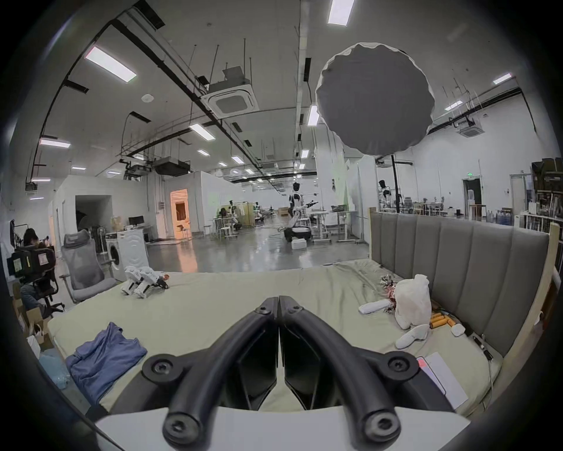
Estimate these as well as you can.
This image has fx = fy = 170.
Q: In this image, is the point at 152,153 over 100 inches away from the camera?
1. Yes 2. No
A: 1.
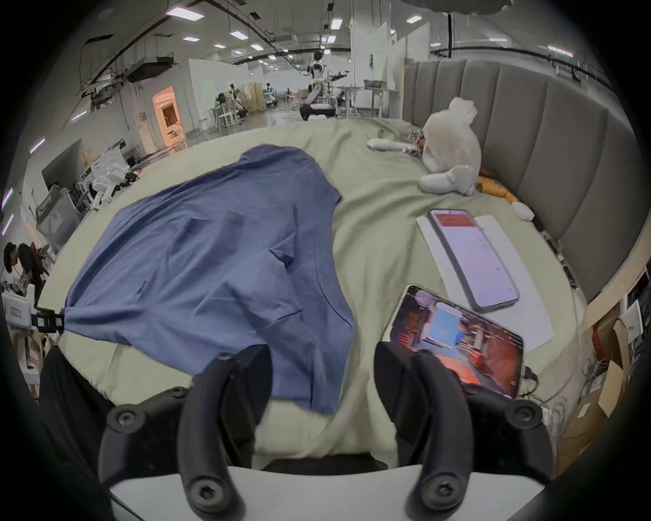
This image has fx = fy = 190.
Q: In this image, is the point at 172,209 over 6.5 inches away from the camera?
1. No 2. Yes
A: 2.
